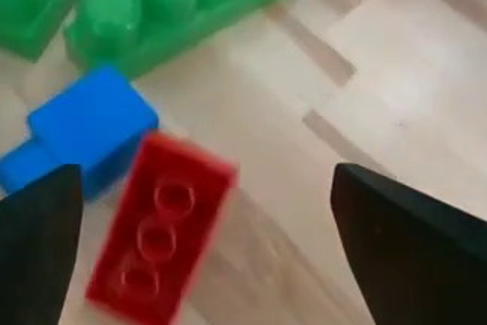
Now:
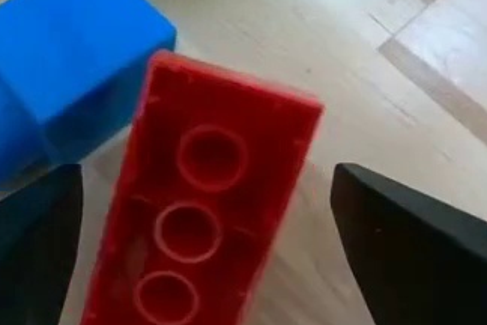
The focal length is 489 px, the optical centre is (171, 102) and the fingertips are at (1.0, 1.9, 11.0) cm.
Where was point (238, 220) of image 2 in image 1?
[187, 237]
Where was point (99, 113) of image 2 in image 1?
[111, 169]
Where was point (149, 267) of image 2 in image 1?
[132, 265]
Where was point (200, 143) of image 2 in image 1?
[168, 190]
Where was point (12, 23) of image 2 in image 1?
[58, 114]
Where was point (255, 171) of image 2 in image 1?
[197, 208]
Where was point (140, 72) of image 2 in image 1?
[137, 142]
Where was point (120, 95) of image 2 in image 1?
[125, 157]
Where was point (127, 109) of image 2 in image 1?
[127, 166]
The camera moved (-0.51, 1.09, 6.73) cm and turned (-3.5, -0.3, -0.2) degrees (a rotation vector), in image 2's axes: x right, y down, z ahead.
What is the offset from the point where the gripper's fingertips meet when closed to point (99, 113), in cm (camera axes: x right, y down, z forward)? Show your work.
Match in image 1: (111, 169)
Lens distortion: small
Without the rotation = (111, 169) rotated by (3.5, 0.3, 0.2) degrees = (114, 139)
Disparity in y = 139 - 113 = 26 px
Pixels from centre = 139 - 102 = 37 px
Depth = (focal length * move down - pixels from centre * move ahead) / disparity = (489 * 1.09 - 37 * 6.73) / 26 = (533.01 - 249.01) / 26 = 284 / 26 = 10.9 cm
Right of the camera = (x - centre x) * depth / focal length = (99 - 171) * 10.9 / 489 = -1.6 cm
Down from the camera = (y - centre y) * depth / focal length = (113 - 102) * 10.9 / 489 = 0.2 cm
Offset = (right, down, depth) - fingertips = (-1.6, 0.2, 10.9) - (1.0, 1.9, 11.0) = (-2.6, -1.7, -0.1) cm
Would closing now pinch that exact spot? maybe
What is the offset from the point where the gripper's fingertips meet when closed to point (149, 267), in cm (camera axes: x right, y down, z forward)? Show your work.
Match in image 1: (132, 265)
Lens distortion: small
Without the rotation = (132, 265) rotated by (3.5, 0.3, 0.2) degrees = (135, 232)
Disparity in y = 232 - 267 = -35 px
Pixels from centre = 232 - 102 = 130 px
Depth = (focal length * move down - pixels from centre * move ahead) / disparity = (489 * 1.09 - 130 * 6.73) / (-35) = (533.01 - 874.9) / (-35) = -341.89 / (-35) = 9.8 cm
Right of the camera = (x - centre x) * depth / focal length = (149 - 171) * 9.8 / 489 = -0.4 cm
Down from the camera = (y - centre y) * depth / focal length = (267 - 102) * 9.8 / 489 = 3.3 cm
Offset = (right, down, depth) - fingertips = (-0.4, 3.3, 9.8) - (1.0, 1.9, 11.0) = (-1.4, 1.4, -1.2) cm
Would closing now pinch that exact spot? yes
